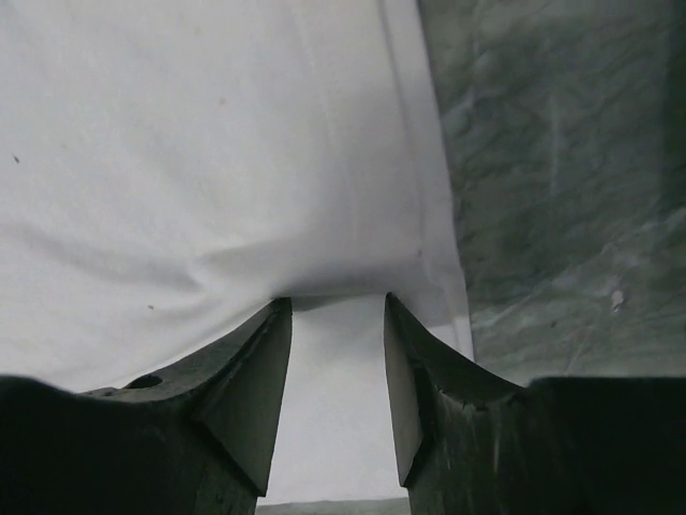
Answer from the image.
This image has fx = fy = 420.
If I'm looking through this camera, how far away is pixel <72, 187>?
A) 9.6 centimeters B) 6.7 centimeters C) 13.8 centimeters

C

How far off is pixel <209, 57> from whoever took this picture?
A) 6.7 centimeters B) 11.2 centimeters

B

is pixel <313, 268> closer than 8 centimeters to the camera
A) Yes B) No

B

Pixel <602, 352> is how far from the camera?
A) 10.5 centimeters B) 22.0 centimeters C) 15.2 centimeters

C

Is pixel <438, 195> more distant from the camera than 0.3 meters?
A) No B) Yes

A

